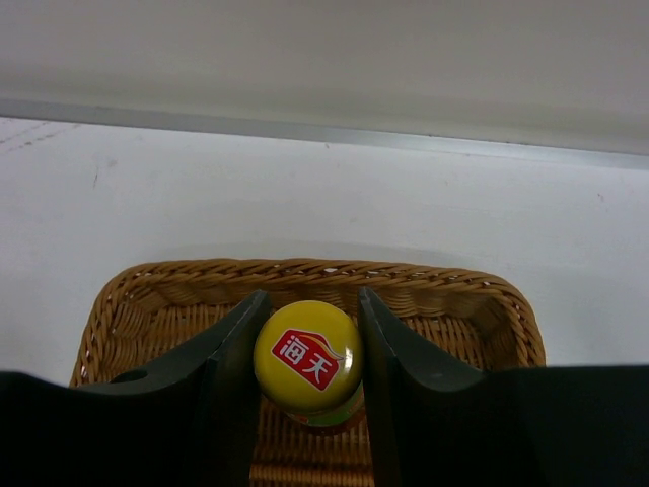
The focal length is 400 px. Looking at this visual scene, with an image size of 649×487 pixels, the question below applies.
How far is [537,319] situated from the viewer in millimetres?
309

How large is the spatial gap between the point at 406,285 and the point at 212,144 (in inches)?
9.69

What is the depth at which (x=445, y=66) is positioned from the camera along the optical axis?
32.7 cm

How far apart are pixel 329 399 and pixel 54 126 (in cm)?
45.5

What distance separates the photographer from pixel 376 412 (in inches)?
3.59

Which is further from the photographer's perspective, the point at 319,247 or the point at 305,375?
the point at 319,247

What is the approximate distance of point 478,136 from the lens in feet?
1.27

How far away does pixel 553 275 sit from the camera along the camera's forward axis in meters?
0.32

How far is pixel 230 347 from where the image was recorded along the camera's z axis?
0.297ft

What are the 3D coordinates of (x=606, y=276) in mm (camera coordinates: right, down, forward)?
(227, 24, 319)

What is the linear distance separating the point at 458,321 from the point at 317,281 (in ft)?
0.37

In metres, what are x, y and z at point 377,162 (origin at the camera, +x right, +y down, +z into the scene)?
(0.048, -0.079, 0.376)

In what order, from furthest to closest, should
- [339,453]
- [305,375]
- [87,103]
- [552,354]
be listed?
[87,103], [552,354], [339,453], [305,375]

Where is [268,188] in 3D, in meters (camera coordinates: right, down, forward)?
(-0.054, -0.055, 0.371)

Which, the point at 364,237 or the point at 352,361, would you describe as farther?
the point at 364,237

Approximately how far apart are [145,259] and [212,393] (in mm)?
306

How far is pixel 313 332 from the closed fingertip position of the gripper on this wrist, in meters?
0.04

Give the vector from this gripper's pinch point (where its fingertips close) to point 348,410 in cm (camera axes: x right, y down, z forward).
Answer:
(1.2, 3.0, -2.9)

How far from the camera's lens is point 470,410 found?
40 mm

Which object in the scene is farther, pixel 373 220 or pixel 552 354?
pixel 373 220

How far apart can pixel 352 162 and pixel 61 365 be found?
0.984ft

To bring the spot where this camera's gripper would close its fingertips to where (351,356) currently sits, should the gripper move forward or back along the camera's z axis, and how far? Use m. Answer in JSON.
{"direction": "back", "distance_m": 0.039}

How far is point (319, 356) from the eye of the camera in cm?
10.9

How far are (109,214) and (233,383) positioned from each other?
0.34 meters

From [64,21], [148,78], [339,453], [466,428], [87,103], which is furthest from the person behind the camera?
[87,103]

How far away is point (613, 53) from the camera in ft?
0.96

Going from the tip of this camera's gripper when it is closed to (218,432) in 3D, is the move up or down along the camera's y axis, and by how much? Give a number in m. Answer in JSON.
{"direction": "down", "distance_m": 0.017}
